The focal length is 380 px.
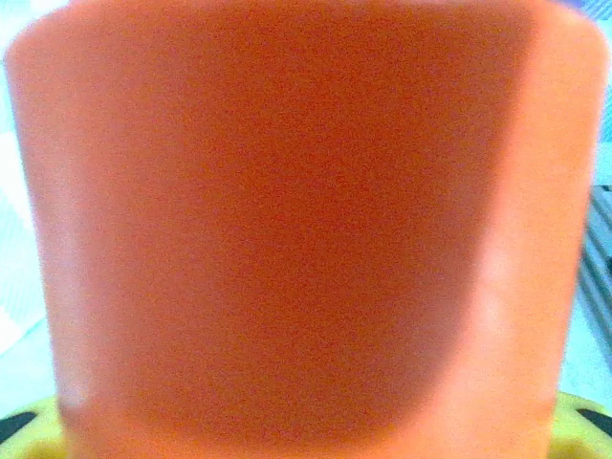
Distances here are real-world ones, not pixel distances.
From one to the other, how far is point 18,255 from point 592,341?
0.71 meters

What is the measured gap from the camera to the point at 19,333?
0.53 meters

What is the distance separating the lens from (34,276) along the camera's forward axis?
0.55m

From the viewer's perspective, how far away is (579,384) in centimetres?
33.9

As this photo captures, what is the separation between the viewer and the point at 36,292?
55.0cm

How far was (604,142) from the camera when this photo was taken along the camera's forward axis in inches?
23.14

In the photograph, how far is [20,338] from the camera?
0.53 m

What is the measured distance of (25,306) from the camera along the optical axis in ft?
1.75

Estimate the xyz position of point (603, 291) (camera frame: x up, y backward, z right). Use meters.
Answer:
(-0.070, -0.431, 0.352)

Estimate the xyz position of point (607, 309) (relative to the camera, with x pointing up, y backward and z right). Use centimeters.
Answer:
(-8.7, -40.9, 33.8)

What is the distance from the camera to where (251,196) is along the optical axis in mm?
38

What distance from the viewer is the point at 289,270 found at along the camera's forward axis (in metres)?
0.04

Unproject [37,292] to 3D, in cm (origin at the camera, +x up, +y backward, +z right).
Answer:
(-9.1, -55.2, -39.0)
